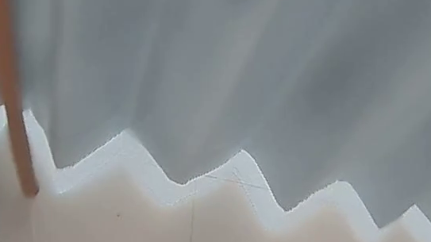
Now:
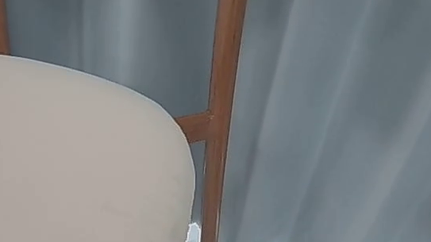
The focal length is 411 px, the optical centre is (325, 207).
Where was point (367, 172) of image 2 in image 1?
[215, 43]
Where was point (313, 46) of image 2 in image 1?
out of view
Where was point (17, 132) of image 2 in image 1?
out of view
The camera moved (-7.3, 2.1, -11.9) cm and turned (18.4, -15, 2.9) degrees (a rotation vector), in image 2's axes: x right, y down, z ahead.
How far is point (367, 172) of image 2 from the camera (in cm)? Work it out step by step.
Match in image 1: (215, 43)
Lens distortion: too large to triangulate
Depth ≈ 64.4 cm
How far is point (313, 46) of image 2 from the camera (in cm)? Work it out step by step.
Match in image 1: out of view, so can't triangulate
Depth ≈ 50.8 cm
